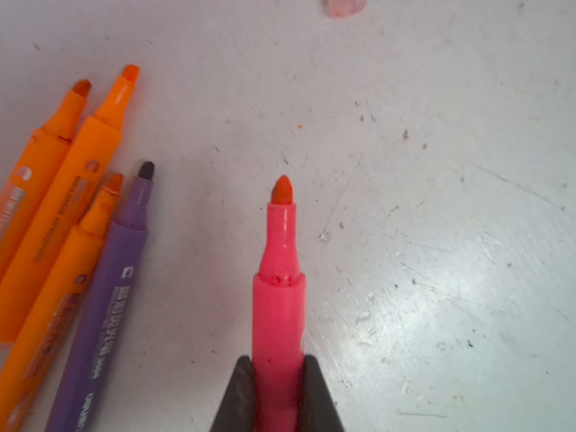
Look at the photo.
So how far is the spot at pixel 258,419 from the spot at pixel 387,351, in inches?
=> About 3.2 in.
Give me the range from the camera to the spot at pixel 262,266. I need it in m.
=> About 0.084 m.
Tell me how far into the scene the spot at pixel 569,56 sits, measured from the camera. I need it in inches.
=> About 5.6 in.
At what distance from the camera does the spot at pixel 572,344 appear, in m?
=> About 0.147 m.
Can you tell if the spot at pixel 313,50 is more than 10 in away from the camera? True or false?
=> False.
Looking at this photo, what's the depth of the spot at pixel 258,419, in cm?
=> About 7.9 cm.
